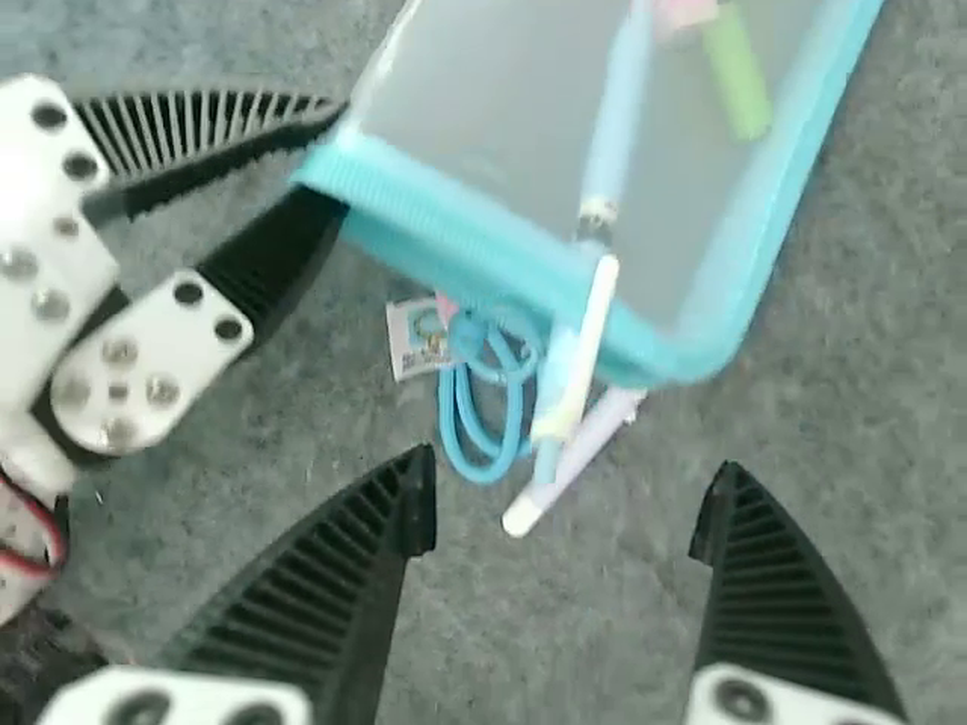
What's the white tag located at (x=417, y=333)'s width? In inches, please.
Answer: 0.8 in.
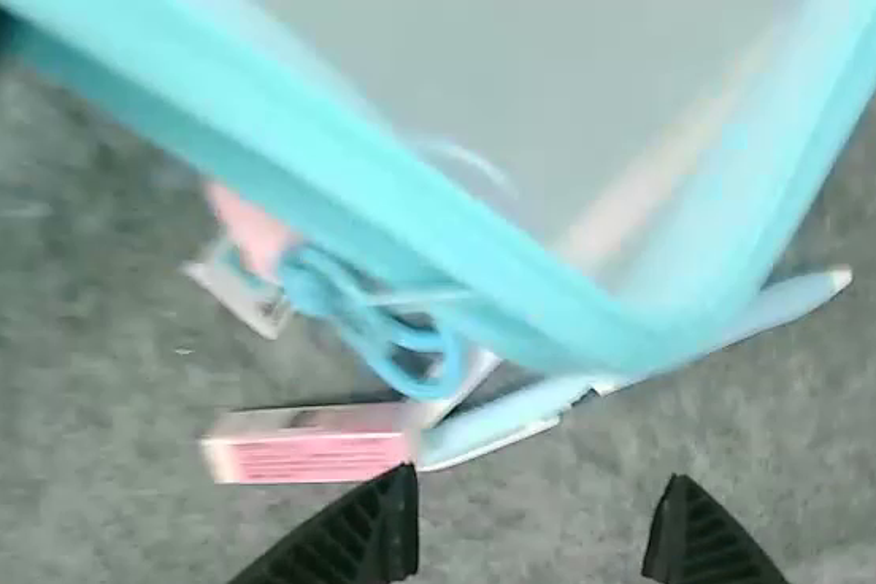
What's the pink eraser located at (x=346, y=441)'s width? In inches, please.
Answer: 0.9 in.
